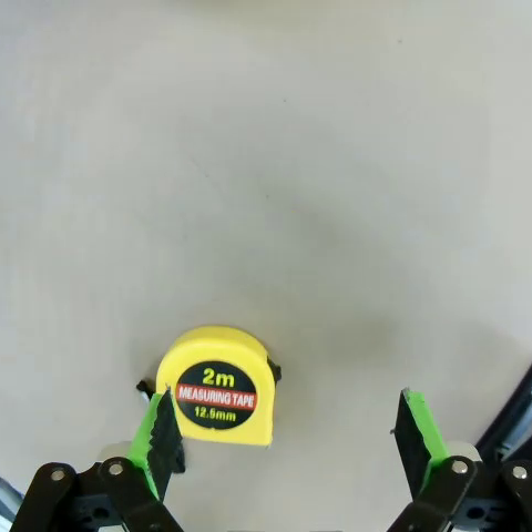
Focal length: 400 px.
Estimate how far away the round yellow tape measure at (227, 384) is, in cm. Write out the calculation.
True size ≈ 5.6 cm
Opposite edges: (158, 376), (274, 390)
Size in the image = √((274 - 158)² + (390 - 376)²) = 117 px
Distance from the camera = focal length × true size / size in the image = 400 × 5.6 / 117 = 19.1 cm
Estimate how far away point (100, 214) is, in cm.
18.3
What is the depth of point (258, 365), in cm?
18.3
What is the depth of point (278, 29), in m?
0.166
